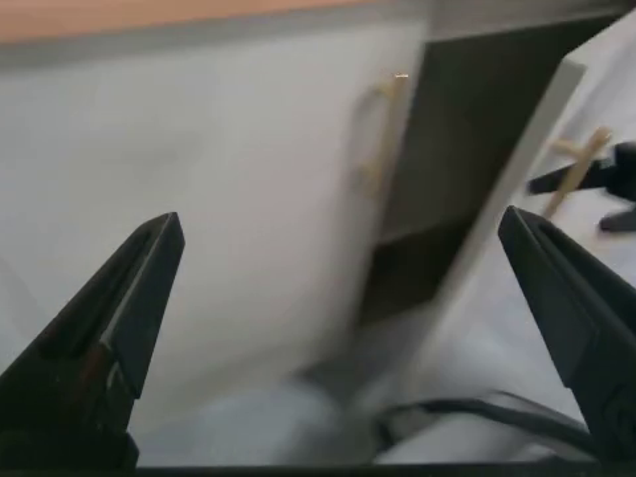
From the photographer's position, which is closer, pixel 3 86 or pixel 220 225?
pixel 3 86

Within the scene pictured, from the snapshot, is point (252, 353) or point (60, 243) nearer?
point (60, 243)

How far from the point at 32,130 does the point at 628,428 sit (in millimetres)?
330

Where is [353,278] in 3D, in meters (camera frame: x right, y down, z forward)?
(0.053, 0.061, 0.658)

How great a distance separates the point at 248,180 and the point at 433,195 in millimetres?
307

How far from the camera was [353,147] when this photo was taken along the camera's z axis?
1.434 feet

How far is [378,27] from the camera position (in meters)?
0.342

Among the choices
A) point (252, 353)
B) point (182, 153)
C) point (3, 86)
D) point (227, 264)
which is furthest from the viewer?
point (252, 353)

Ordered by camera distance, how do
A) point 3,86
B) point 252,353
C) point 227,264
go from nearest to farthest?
point 3,86
point 227,264
point 252,353

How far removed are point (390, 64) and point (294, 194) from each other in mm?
153

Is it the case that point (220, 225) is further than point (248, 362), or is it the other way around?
point (248, 362)

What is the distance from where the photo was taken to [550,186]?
399mm

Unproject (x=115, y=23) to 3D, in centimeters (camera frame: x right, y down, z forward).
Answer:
(-11.8, -12.6, 25.1)

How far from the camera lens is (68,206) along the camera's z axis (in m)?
0.334

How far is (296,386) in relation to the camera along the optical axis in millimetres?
859

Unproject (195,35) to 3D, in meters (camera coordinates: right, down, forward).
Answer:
(-0.079, -0.132, 0.280)

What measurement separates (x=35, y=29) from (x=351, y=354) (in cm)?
80.1

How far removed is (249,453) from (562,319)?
0.791 m

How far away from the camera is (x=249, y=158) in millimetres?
384

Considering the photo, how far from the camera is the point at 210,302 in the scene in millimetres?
526

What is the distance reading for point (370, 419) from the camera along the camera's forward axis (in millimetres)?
841

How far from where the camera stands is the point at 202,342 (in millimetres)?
591

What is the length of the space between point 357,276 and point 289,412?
0.342 metres
